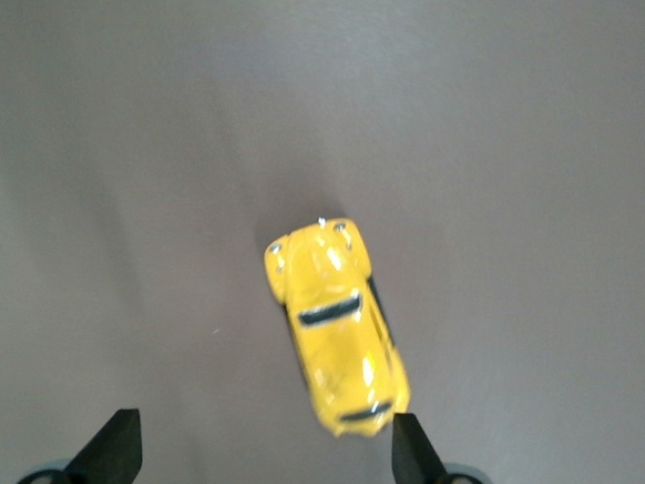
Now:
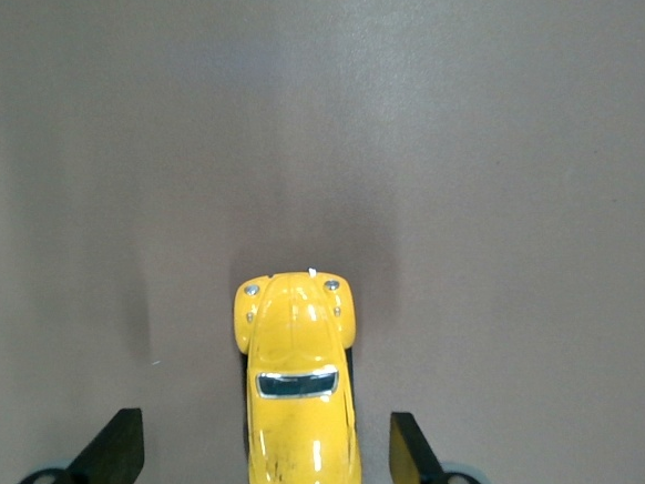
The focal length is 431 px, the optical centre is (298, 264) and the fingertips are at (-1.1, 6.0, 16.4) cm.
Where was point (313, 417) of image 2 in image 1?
[349, 334]
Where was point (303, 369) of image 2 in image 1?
[332, 299]
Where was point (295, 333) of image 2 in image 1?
[319, 273]
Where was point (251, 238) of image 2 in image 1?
[265, 208]
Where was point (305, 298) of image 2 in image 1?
[322, 243]
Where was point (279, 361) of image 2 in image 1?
[312, 298]
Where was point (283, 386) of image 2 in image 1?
[319, 317]
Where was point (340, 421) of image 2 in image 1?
[372, 333]
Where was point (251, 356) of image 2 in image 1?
[288, 302]
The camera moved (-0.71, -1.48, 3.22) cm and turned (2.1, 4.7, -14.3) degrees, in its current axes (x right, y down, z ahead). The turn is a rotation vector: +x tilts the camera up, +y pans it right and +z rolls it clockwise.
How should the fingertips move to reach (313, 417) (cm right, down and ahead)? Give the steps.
Match in image 1: (349, 334)
Lens distortion: small
With the camera's turn undone = (349, 334) rotated by (-2.1, -4.7, 14.3) degrees = (293, 356)
Parallax in y = 356 − 417 = -61 px
Pixels from centre = 356 − 264 = 92 px
Depth = (focal length × move down − pixels from centre × move ahead) / parallax = (431 × (-1.48) − 92 × 3.22) / (-61) = (-637.88 − 296.24) / (-61) = -934.12 / (-61) = 15.3 cm
Right of the camera = (x − centre x) × depth / focal length = (313 − 298) × 15.3 / 431 = 0.5 cm
Down from the camera = (y − centre y) × depth / focal length = (417 − 264) × 15.3 / 431 = 5.4 cm
Offset = (right, down, depth) − fingertips = (0.5, 5.4, 15.3) − (-1.1, 6.0, 16.4) = (1.6, -0.6, -1.1) cm
If I closed now, would that point be between the fingertips? yes
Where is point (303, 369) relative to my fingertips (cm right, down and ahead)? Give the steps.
Match in image 1: (332, 299)
Lens distortion: small
With the camera's turn undone = (332, 299) rotated by (-2.1, -4.7, 14.3) degrees = (285, 318)
Parallax in y = 318 − 369 = -51 px
Pixels from centre = 318 − 264 = 54 px
Depth = (focal length × move down − pixels from centre × move ahead) / parallax = (431 × (-1.48) − 54 × 3.22) / (-51) = (-637.88 − 173.88) / (-51) = -811.76 / (-51) = 15.9 cm
Right of the camera = (x − centre x) × depth / focal length = (303 − 298) × 15.9 / 431 = 0.2 cm
Down from the camera = (y − centre y) × depth / focal length = (369 − 264) × 15.9 / 431 = 3.9 cm
Offset = (right, down, depth) − fingertips = (0.2, 3.9, 15.9) − (-1.1, 6.0, 16.4) = (1.3, -2.1, -0.5) cm
If I closed now, would that point be between the fingertips? no
